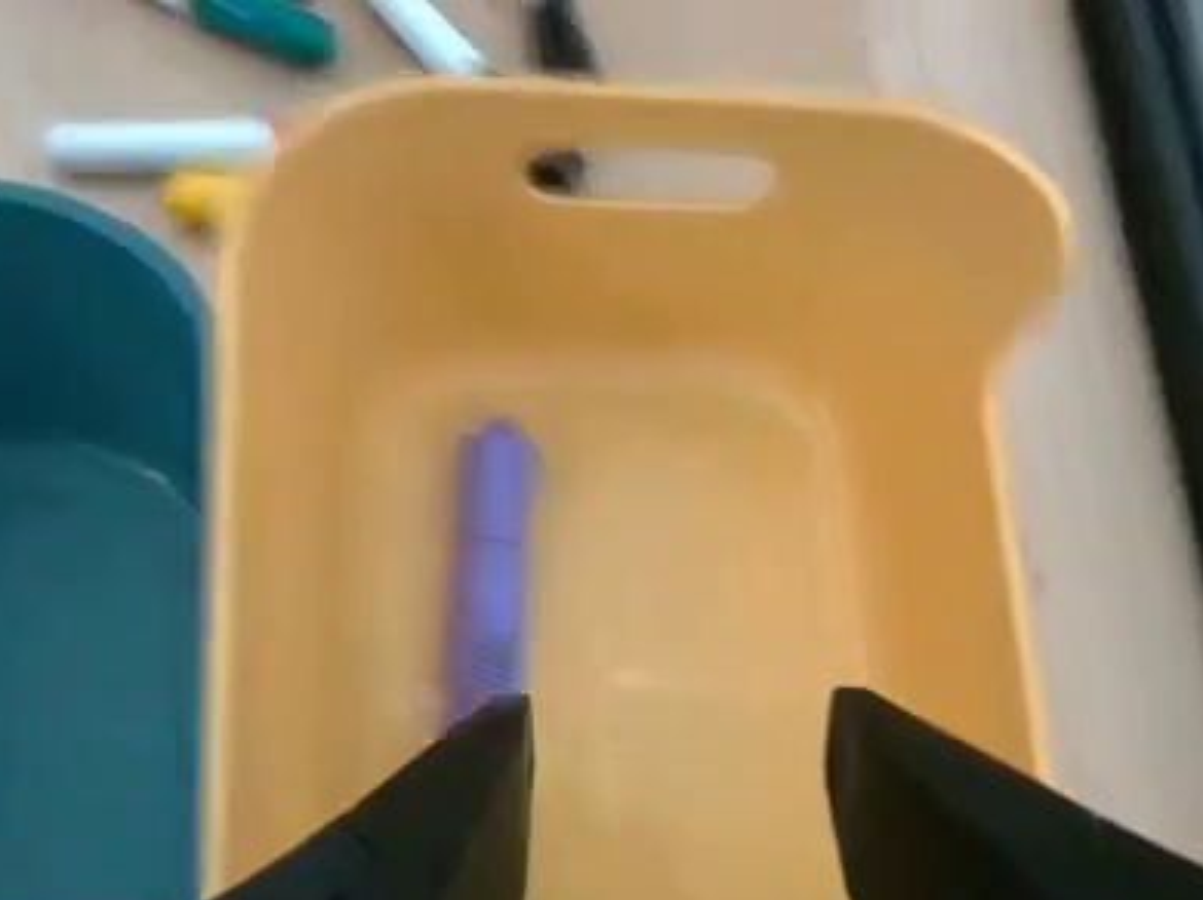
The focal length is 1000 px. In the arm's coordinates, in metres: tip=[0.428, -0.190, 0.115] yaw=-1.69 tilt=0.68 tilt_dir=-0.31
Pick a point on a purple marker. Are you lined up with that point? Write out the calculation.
Purple marker: at (495, 571)
Going straight down, the gripper lands at: (549, 802)
Offset right in the image ≈ -0.013 m
Offset up in the image ≈ 0.048 m
Image right, in the arm's axes = (cos(yaw), sin(yaw)) = (cos(-1.69), sin(-1.69)) = (-0.119, -0.993)
Image up, in the arm's axes = (-sin(yaw), cos(yaw)) = (0.993, -0.119)
Move = offset right · image right + offset up · image up = -0.013 · (-0.119, -0.993) + 0.048 · (0.993, -0.119) = (0.049, 0.007) m
Target = tip + move = (0.428, -0.190) + (0.049, 0.007) = (0.477, -0.183) m
Length of the move = √(0.049² + 0.007²) = 0.049 m
Lined up (within 0.02 m)? 0.049 ≥ 0.02, so no
